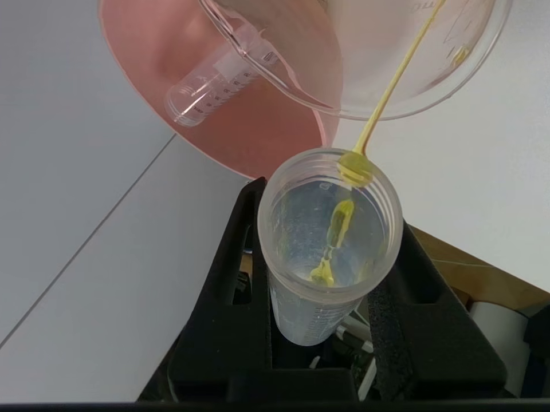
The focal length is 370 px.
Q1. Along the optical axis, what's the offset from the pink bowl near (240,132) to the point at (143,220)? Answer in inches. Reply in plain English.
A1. Subtracting the depth of the pink bowl near (240,132) from that of the point at (143,220) gives 6.6 inches.

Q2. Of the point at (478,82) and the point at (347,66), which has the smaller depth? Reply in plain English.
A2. Of the point at (478,82) and the point at (347,66), the lower depth value goes to the point at (478,82).

